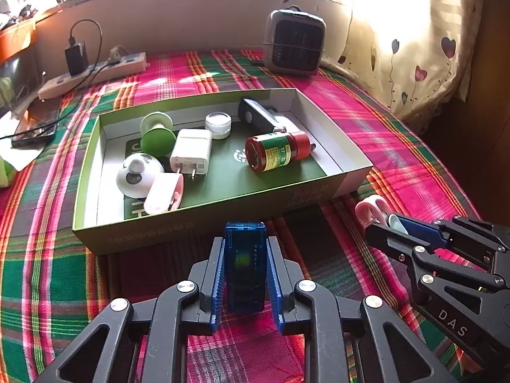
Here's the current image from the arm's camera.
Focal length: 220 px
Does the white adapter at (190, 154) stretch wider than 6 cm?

no

